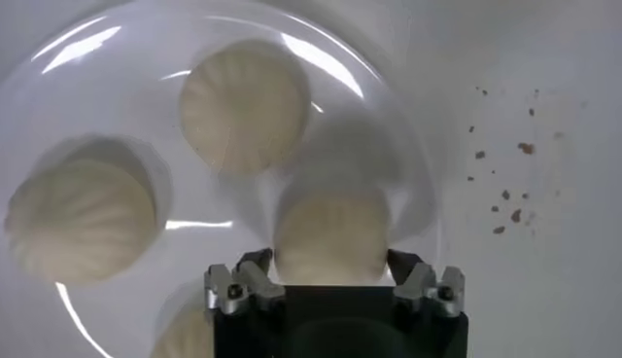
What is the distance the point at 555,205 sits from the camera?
0.264 meters

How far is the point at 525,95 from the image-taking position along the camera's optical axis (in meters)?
0.256

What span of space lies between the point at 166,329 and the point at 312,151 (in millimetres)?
171

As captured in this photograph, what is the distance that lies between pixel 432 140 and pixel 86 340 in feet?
0.975

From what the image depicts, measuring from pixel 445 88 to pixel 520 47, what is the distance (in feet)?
0.236

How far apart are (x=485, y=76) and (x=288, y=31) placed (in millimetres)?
160

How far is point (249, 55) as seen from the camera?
21.4cm

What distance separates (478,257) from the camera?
0.259 meters

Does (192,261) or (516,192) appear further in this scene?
(516,192)

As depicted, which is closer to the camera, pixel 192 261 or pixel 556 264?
pixel 192 261

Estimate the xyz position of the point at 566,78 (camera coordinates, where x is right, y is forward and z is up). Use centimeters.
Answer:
(20.7, 25.9, 8.4)

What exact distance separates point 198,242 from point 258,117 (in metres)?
0.102

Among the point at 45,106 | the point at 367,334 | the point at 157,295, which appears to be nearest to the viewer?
the point at 367,334

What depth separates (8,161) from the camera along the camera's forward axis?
20.3cm

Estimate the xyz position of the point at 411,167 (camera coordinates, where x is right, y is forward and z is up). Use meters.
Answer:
(0.071, 0.232, 0.009)

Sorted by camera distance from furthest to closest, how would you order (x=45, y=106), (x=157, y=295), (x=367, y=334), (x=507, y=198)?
1. (x=507, y=198)
2. (x=157, y=295)
3. (x=45, y=106)
4. (x=367, y=334)

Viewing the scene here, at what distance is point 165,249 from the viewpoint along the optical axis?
0.757ft

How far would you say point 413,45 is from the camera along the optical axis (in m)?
0.244

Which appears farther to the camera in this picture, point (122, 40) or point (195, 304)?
point (195, 304)

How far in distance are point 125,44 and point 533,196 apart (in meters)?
0.324

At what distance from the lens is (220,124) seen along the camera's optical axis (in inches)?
8.37

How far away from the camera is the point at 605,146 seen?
26.6cm

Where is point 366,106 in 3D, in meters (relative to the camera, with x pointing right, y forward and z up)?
(0.037, 0.224, 0.052)
